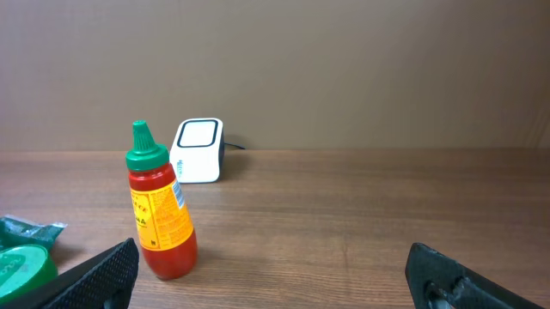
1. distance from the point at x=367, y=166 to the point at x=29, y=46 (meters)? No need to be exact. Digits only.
0.75
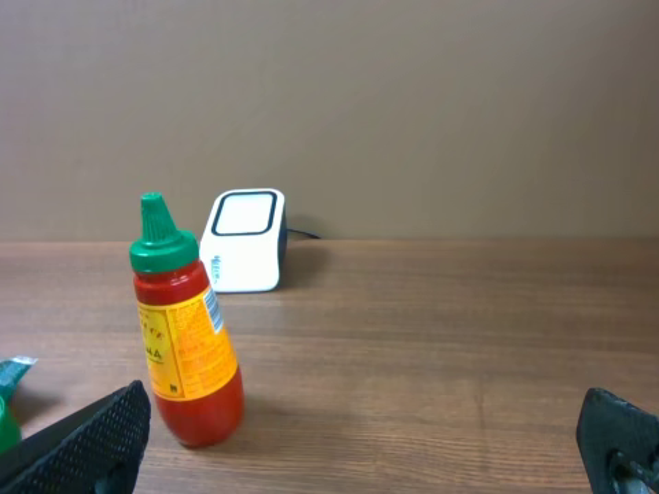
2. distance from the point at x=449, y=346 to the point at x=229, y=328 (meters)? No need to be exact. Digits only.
0.22
